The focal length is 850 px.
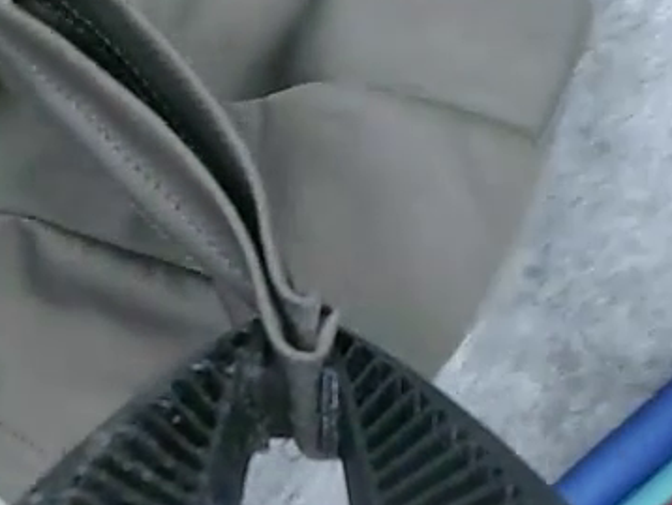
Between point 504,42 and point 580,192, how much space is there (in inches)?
2.31

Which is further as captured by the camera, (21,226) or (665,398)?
(665,398)

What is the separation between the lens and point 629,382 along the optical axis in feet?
0.916

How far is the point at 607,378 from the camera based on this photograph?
0.277 meters

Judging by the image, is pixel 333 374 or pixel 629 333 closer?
pixel 333 374

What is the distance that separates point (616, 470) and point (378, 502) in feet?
0.644

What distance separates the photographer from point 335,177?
0.223 meters

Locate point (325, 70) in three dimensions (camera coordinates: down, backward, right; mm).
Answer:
(-49, -228, -3)

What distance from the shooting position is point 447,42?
230mm

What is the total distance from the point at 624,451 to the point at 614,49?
0.126m

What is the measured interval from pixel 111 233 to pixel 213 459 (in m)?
0.139

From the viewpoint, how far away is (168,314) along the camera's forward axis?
0.235 metres

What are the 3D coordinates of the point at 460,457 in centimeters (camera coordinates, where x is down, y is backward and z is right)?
(2.4, -10.0, 1.5)

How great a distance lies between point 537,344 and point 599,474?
45 mm

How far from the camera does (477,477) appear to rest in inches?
3.83

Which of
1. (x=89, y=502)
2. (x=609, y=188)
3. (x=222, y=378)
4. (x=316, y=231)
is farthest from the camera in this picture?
(x=609, y=188)

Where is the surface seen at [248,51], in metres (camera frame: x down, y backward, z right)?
(-0.056, -0.237, -0.024)

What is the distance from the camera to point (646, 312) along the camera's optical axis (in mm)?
276

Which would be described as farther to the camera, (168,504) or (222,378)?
(222,378)

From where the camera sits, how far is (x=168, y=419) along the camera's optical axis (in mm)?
108

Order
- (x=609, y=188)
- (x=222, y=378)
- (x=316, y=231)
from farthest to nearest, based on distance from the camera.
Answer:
(x=609, y=188) > (x=316, y=231) > (x=222, y=378)

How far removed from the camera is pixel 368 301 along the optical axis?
0.229 meters
